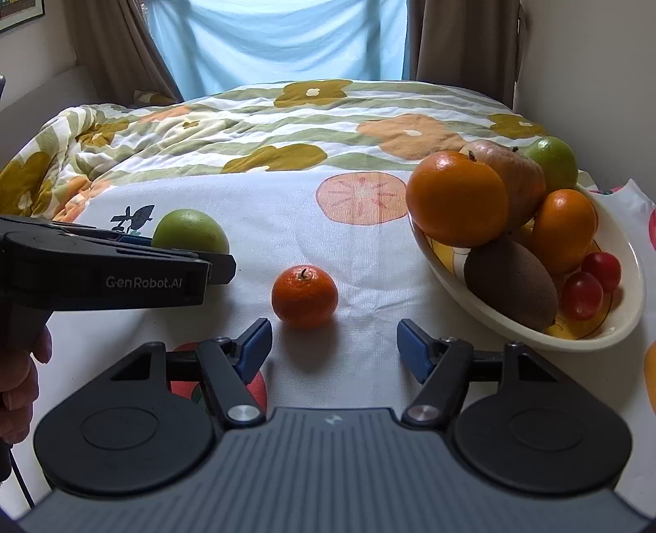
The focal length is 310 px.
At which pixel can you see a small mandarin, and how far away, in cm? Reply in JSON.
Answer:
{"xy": [304, 297], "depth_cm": 16.0}

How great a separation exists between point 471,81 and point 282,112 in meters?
0.908

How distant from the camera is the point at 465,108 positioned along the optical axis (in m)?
0.888

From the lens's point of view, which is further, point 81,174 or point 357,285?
point 81,174

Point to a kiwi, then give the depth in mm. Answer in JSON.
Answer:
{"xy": [513, 283], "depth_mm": 140}

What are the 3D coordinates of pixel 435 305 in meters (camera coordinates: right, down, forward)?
(0.063, 0.032, 0.178)

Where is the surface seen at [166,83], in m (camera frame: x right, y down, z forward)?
(-0.878, -0.907, 1.270)

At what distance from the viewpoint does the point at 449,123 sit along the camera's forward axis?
795 millimetres

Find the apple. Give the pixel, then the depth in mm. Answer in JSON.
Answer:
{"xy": [191, 232], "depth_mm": 175}

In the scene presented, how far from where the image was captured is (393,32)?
1.165m

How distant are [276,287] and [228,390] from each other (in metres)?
0.102

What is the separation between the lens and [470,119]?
2.713ft

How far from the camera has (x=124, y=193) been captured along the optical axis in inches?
11.83

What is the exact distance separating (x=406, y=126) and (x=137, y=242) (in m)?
0.773

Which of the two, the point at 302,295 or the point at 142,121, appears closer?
the point at 302,295

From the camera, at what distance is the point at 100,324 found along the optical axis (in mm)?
176

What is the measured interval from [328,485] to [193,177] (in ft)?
1.104

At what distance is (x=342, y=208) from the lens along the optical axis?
0.249 m

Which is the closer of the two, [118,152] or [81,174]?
[81,174]

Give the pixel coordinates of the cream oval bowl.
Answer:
(615, 328)

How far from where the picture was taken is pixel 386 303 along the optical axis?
7.17 inches
